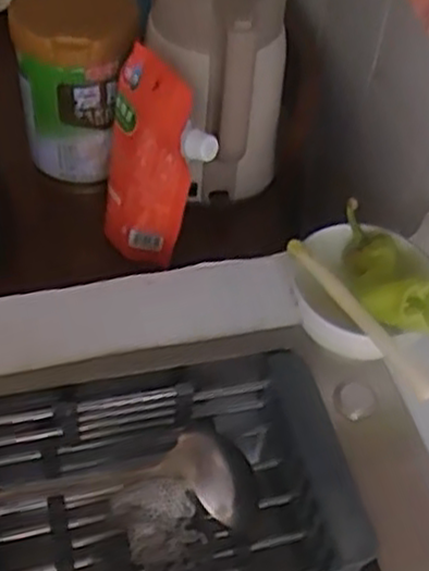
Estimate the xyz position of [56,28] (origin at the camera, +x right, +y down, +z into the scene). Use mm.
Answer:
(-164, -265, 835)

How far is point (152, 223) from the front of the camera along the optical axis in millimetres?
837

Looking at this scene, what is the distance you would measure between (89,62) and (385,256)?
35.7 cm

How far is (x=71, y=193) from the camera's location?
3.108 feet

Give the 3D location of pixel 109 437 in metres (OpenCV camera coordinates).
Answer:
(-0.096, 0.140, 0.724)

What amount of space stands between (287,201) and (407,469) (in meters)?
0.486

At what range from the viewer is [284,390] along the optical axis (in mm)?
709

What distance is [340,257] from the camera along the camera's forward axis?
0.758 metres

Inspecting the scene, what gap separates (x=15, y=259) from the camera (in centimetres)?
106.3

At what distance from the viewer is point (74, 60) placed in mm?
812

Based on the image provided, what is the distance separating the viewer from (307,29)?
3.489 feet

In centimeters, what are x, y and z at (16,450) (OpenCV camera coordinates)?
(-17.5, 14.7, 70.2)

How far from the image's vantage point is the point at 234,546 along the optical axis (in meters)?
0.682

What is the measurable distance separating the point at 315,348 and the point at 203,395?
112 millimetres

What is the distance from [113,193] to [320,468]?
1.242 ft

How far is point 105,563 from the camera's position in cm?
65.7

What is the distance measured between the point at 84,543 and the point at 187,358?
0.595 feet
